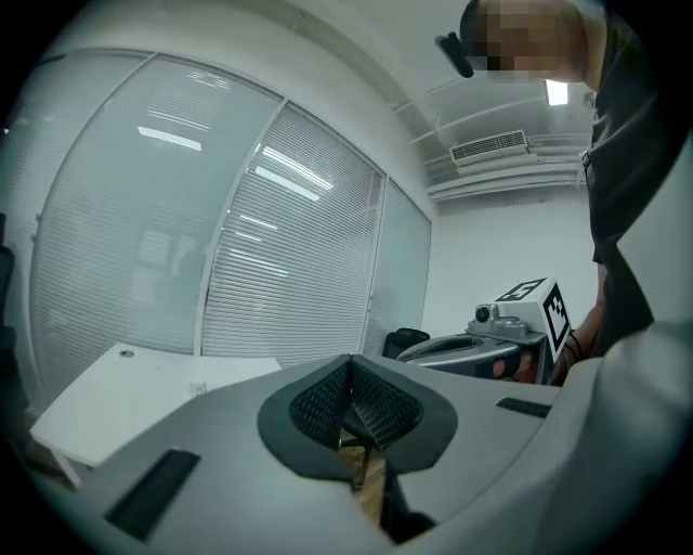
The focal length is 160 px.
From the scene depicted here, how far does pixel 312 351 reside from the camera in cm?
96.9

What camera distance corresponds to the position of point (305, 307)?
37.10 inches

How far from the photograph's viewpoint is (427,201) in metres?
1.951

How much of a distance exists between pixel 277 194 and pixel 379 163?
102.2 cm

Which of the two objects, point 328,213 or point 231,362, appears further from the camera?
point 328,213

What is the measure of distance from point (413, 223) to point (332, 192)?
3.525ft

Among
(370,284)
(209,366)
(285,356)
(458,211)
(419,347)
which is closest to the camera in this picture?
(419,347)

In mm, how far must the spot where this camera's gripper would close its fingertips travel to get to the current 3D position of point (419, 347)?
80

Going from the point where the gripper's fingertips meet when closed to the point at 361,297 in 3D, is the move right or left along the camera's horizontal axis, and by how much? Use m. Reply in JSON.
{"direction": "right", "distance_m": 0.098}

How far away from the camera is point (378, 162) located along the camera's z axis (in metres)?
1.293

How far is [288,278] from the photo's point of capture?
0.872m

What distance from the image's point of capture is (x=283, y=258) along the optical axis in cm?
84.8

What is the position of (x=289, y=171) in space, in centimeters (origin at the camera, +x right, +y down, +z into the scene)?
(-33.7, -61.8, 83.9)

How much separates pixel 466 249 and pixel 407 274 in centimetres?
94.4

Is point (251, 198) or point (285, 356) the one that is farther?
point (285, 356)

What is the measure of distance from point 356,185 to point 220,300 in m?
1.182

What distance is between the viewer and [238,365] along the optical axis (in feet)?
1.998

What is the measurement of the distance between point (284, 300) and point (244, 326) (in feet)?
0.815

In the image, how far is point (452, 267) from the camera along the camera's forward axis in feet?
6.054

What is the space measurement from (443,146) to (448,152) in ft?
0.377

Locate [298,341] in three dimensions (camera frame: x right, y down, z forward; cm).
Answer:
(-28.8, 38.7, 91.0)

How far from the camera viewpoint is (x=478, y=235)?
5.682 feet

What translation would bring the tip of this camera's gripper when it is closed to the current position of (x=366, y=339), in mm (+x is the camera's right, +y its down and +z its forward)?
(149, 454, 1148)

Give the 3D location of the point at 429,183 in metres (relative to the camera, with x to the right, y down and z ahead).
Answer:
(1.190, -1.346, 2.036)

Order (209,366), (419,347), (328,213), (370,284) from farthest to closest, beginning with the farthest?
(370,284) > (328,213) > (209,366) > (419,347)

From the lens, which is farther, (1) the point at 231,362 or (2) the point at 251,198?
(2) the point at 251,198

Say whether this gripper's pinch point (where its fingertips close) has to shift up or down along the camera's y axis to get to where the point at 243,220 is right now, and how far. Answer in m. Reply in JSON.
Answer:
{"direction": "up", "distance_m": 0.330}
